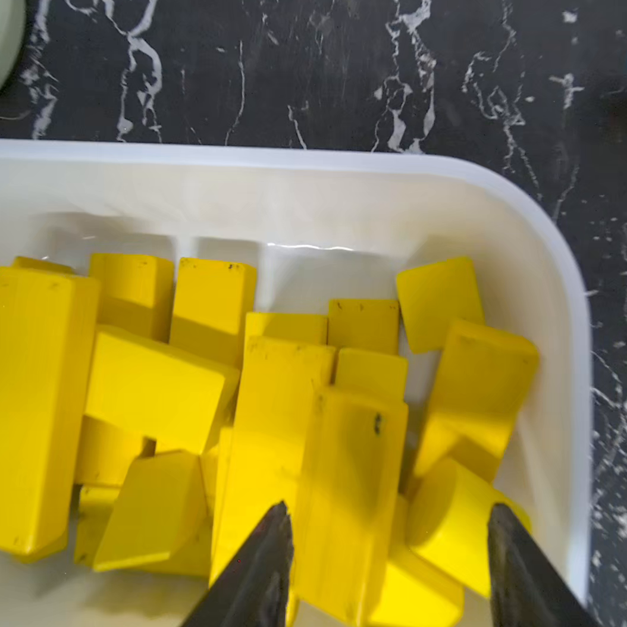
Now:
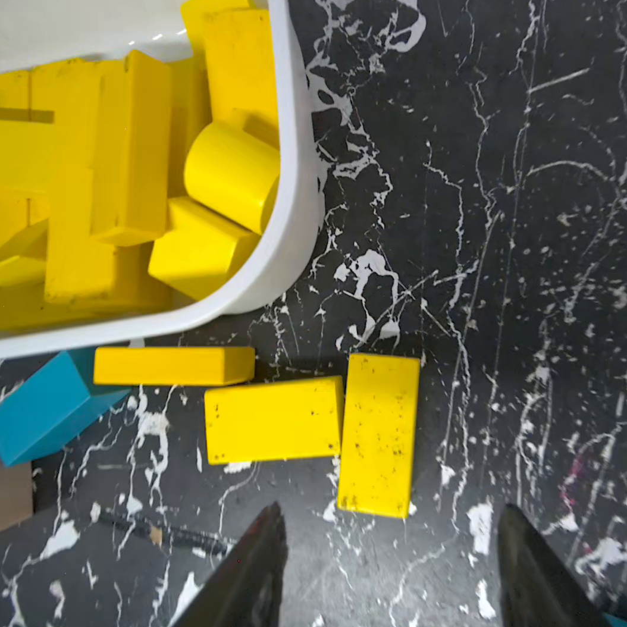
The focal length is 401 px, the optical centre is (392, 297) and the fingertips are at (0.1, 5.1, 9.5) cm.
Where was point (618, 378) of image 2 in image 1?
[622, 606]
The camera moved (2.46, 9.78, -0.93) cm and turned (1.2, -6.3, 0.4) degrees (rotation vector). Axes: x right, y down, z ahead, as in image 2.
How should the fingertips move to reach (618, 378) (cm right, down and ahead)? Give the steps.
Match in image 1: (622, 606)
Lens distortion: small
Corrected for the turn = (622, 606) rotated by (-1.2, 6.3, -0.4) degrees = (692, 642)
Parallax in y = 642 - 378 = 264 px
Pixels from centre = 642 - 297 = 345 px
Depth = (focal length × move down - pixels from centre × move ahead) / parallax = (401 × 9.78 - 345 × (-0.93)) / 264 = (3921.78 - (-320.85)) / 264 = 4242.63 / 264 = 16.1 cm
Right of the camera ≈ 9.1 cm
Down from the camera ≈ 3.0 cm
Offset = (right, down, depth) - fingertips = (9.1, 3.0, 16.1) - (0.1, 5.1, 9.5) = (9.0, -2.1, 6.6) cm
Between the fingers? no
